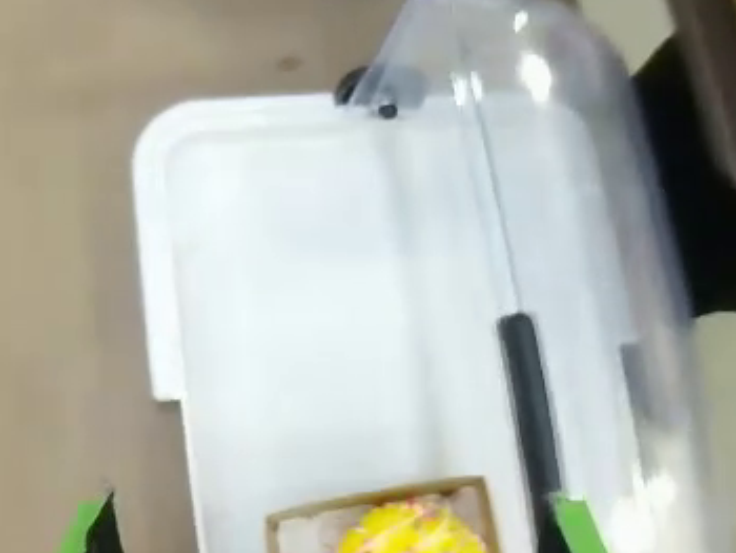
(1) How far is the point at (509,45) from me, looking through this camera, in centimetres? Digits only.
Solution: 33.2
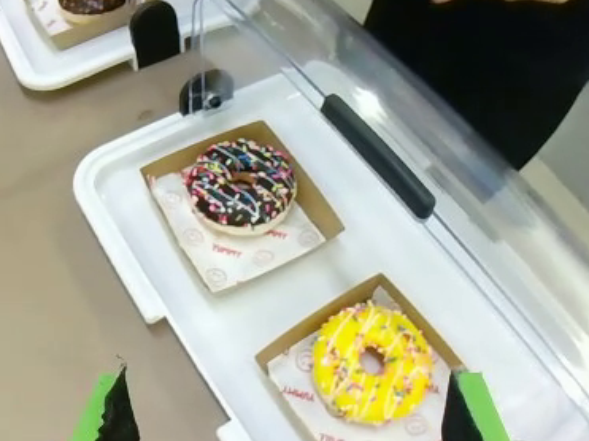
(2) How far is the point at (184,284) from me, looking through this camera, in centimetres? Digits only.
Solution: 47.2
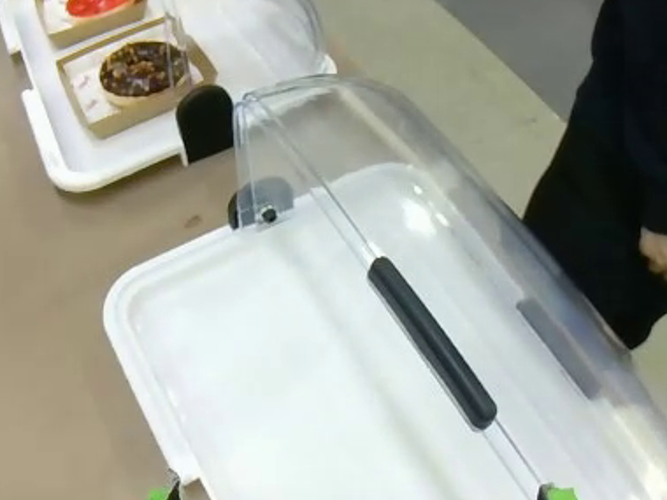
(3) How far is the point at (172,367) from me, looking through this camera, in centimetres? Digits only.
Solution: 47.1
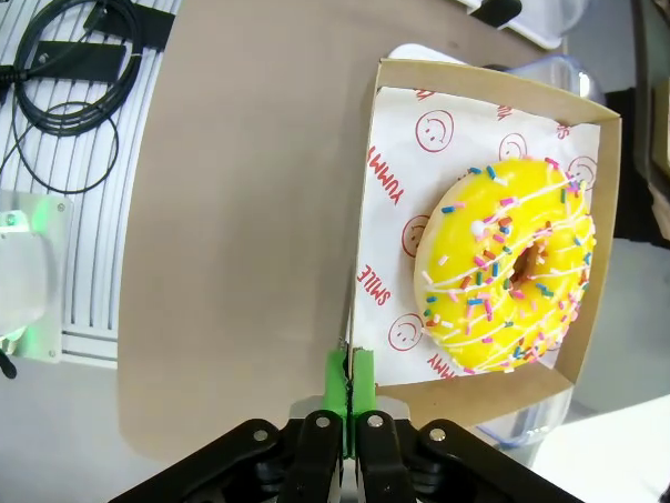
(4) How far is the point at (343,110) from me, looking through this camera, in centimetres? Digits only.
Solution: 45.0
